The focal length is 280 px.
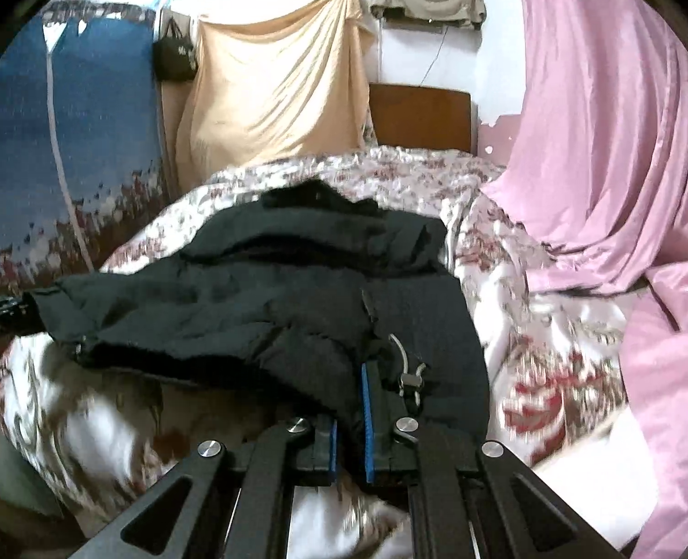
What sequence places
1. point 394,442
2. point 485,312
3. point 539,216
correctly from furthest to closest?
point 539,216, point 485,312, point 394,442

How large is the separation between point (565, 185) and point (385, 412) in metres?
0.85

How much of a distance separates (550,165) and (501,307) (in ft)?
2.26

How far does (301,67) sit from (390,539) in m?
1.96

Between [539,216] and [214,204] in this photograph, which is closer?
[539,216]

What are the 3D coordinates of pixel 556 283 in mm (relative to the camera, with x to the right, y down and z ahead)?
(355, 0, 380)

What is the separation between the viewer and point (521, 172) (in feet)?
2.60

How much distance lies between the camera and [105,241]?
0.88 meters

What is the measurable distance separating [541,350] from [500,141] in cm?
161.7

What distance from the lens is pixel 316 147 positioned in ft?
4.97

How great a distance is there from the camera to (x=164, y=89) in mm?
1147

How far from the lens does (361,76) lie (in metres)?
1.54

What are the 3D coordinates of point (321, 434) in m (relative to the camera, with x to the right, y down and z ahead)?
(-0.007, 0.045, 0.073)

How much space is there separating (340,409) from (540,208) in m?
0.85

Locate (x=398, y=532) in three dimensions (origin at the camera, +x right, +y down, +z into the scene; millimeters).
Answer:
(31, 144, 112)

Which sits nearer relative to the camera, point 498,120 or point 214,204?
point 214,204

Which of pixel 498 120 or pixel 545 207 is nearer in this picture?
pixel 545 207

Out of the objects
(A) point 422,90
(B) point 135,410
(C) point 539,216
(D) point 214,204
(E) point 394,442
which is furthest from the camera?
(A) point 422,90

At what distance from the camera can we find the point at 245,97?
139.3cm

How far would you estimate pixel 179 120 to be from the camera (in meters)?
1.35

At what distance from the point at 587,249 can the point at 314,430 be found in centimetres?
67.2

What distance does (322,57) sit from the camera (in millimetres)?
1366

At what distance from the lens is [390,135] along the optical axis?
68.18 inches
